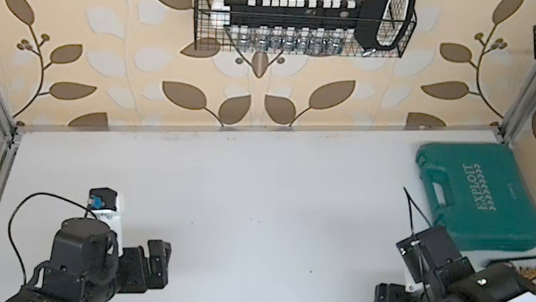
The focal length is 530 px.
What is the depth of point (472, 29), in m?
1.06
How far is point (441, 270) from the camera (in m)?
0.65
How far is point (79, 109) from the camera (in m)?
1.23
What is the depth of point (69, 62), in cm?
112.8
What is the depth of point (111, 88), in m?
1.18
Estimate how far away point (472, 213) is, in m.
1.03
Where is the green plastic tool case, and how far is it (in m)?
(480, 198), 1.033 m
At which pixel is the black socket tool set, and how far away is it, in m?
(366, 15), 0.849 m
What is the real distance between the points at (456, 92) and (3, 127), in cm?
104.2
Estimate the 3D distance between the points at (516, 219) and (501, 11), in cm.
40.3
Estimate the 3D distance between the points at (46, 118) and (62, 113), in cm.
4.3
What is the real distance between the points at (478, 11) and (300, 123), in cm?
44.1
